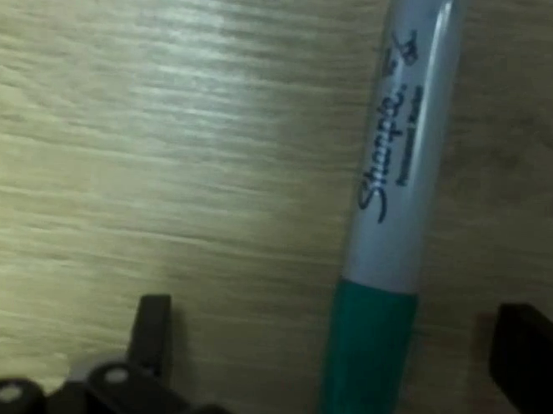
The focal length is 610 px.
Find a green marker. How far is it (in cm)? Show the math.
Position in the image: (393, 180)
Endpoints: (356, 202), (428, 214)
Span in the image = sqrt((428 - 356)**2 + (214 - 202)**2) = 73 px
Real span ~ 1.7 cm
Depth = focal length * real span / span in the image = 610 * 1.7 / 73 = 14.2 cm
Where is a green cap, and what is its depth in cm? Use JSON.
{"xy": [369, 357], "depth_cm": 15.1}
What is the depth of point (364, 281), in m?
0.15
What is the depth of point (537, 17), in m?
0.16
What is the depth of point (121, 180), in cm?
17.1
